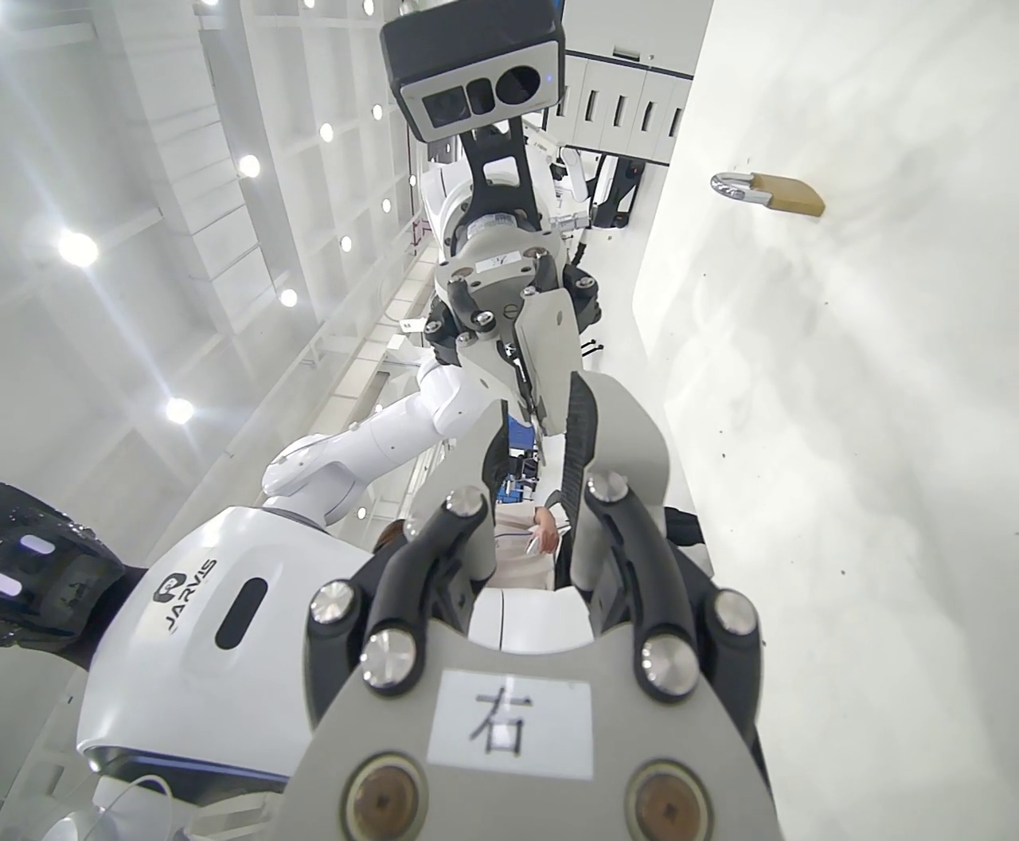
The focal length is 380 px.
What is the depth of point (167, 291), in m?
2.860
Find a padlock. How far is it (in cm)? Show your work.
Location: (768, 193)
Opposite edges: (709, 182), (822, 201)
Span in the image = √((822 - 709)² + (201 - 182)²) = 115 px
Real span ≈ 6.7 cm
Distance from the camera = focal length · real span / span in the image = 380 · 6.7 / 115 = 22.1 cm
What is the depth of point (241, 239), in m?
3.408
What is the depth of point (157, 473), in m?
3.060
